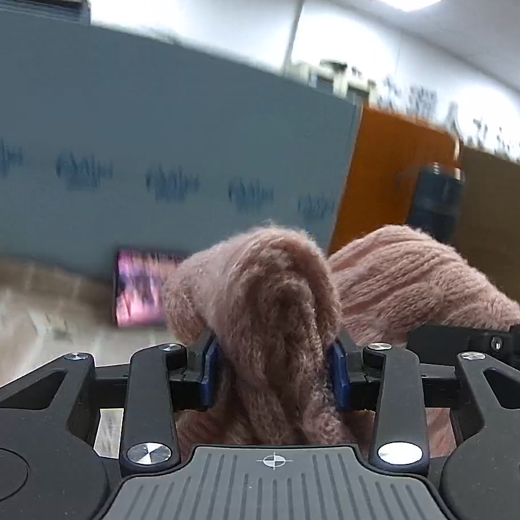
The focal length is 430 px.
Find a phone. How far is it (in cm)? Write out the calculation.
Location: (142, 273)
Opposite edges: (146, 325), (151, 252)
Apparent size = sqrt((151 - 146)^2 + (325 - 252)^2) = 73 px
Physical size: about 7.4 cm
Distance = focal length * physical size / apparent size = 430 * 7.4 / 73 = 43.6 cm
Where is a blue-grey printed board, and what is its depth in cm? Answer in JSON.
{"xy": [59, 141], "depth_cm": 35.5}
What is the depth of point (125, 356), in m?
0.327
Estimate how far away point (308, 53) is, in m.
3.968
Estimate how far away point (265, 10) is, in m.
3.770
